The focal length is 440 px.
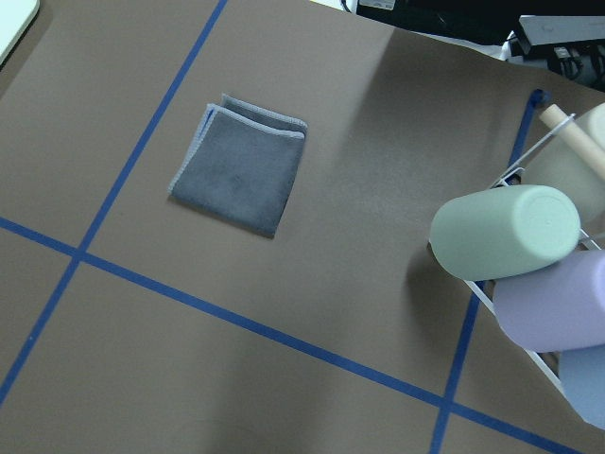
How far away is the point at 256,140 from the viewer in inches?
19.27

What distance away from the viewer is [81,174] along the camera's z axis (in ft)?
1.65

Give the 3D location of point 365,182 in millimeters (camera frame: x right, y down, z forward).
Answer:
(66, -47, 471)

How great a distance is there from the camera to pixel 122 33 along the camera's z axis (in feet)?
1.85

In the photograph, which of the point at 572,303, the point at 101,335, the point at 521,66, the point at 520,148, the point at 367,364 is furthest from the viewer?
the point at 521,66

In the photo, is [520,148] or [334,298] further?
[520,148]

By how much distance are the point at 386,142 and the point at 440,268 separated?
5.90 inches

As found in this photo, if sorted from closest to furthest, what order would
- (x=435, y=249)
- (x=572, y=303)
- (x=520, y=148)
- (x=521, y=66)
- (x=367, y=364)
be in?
(x=572, y=303) → (x=435, y=249) → (x=367, y=364) → (x=520, y=148) → (x=521, y=66)

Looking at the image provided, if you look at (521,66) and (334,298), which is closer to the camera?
(334,298)

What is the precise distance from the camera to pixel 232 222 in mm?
466

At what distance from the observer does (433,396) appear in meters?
0.40

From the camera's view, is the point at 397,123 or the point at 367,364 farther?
the point at 397,123

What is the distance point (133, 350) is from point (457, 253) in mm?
320

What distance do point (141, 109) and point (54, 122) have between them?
0.354ft

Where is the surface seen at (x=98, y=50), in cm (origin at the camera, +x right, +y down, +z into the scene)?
(-26.2, -22.4, 55.8)

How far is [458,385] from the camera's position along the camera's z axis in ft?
1.32

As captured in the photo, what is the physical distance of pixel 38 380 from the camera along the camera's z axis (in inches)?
16.95

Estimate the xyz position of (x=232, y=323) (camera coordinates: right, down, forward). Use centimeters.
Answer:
(-7.1, 9.8, 43.4)

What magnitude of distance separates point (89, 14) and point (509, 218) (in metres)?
0.58

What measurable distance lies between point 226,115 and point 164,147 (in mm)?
80

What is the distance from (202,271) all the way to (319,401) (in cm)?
17.3

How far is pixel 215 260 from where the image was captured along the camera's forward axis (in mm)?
456

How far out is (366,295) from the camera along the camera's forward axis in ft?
1.42
